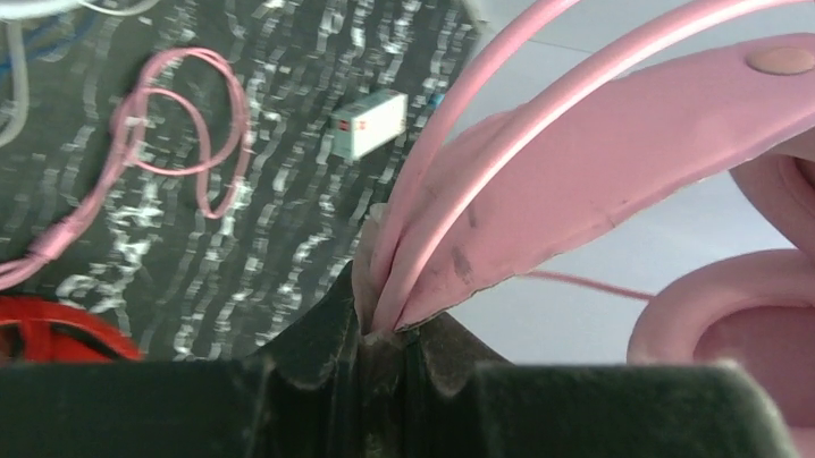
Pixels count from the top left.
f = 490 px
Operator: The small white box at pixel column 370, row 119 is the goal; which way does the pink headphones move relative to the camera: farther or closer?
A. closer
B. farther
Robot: B.
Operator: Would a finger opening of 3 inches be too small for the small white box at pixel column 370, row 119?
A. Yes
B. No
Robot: B.
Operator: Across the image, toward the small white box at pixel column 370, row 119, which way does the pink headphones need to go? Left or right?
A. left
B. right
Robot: A.
